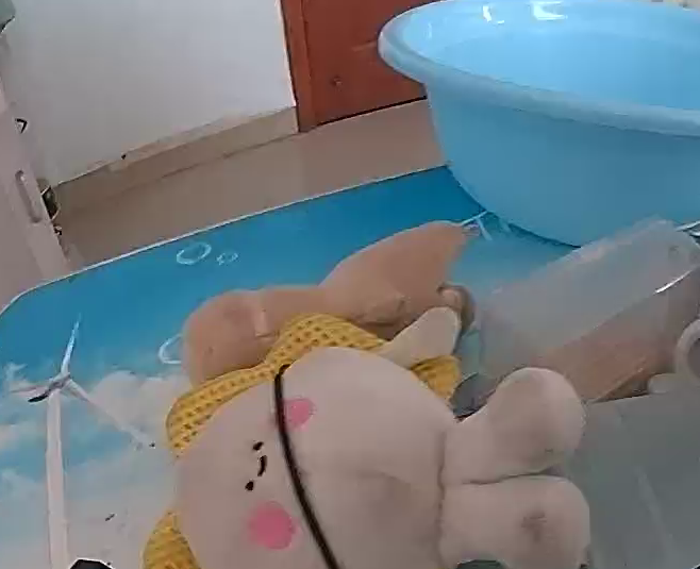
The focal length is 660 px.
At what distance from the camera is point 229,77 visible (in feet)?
5.278

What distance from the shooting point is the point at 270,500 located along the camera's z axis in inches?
5.62

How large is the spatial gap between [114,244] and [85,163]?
0.960 feet

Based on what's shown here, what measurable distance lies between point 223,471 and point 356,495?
3.5 centimetres

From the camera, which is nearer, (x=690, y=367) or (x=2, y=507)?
(x=690, y=367)

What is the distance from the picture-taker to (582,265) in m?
0.200

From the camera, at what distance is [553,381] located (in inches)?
5.24

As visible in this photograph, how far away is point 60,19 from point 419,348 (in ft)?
4.899

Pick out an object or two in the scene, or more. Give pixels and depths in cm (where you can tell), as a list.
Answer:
- plush bunny (352, 497): 14.0 cm
- clear plastic box (678, 500)
- blue basin (607, 114): 21.9 cm

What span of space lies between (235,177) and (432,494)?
1.514 metres

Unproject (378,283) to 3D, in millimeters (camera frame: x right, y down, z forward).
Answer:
(10, 0, 230)

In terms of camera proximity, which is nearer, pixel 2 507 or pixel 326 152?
pixel 2 507

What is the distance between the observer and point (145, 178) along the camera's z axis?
5.322 feet

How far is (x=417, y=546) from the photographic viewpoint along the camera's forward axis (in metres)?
0.141

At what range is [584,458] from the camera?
0.172 m

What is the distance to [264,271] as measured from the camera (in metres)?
0.324

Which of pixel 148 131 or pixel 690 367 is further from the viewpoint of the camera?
pixel 148 131

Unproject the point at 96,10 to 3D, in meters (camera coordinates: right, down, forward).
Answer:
(-0.595, -0.658, 1.363)
